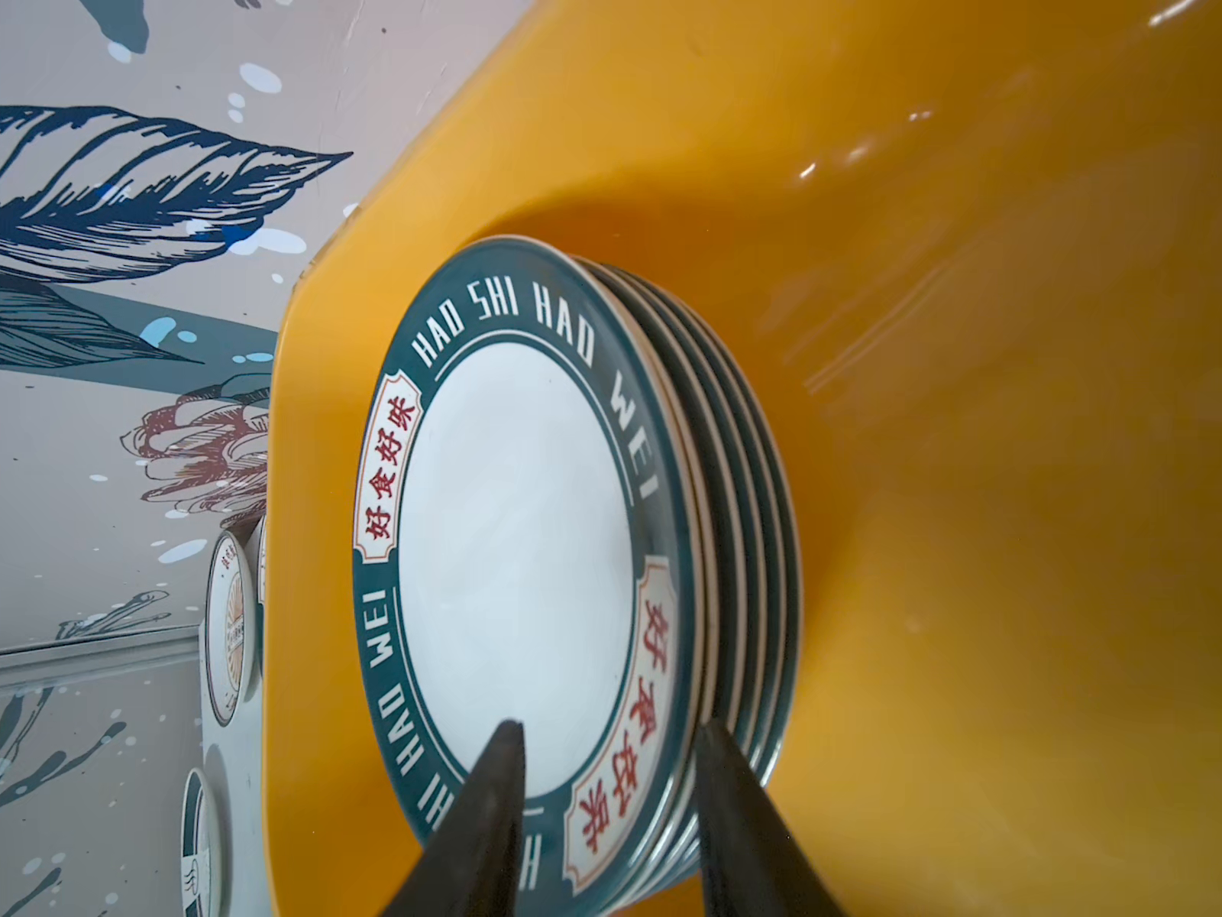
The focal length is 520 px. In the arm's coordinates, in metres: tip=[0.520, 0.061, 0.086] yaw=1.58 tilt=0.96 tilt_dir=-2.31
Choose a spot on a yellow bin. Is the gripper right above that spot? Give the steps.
Yellow bin: pixel (996, 221)
Where the gripper would land: (654, 723)
Offset right in the image ~ 0.057 m
Offset up in the image ~ 0.096 m
Image right, in the arm's axes = (cos(yaw), sin(yaw)) = (cos(1.58), sin(1.58)) = (-0.009, 1.000)
Image up, in the arm's axes = (-sin(yaw), cos(yaw)) = (-1.000, -0.009)
Move = offset right * image right + offset up * image up = 0.057 * (-0.009, 1.000) + 0.096 * (-1.000, -0.009) = (-0.097, 0.056) m
Goal = tip + move = (0.520, 0.061) + (-0.097, 0.056) = (0.423, 0.117) m
Distance to move = sqrt((-0.097)**2 + 0.056**2) = 0.112 m
Lined up (within 0.02 m)? 0.112 >= 0.02, so no
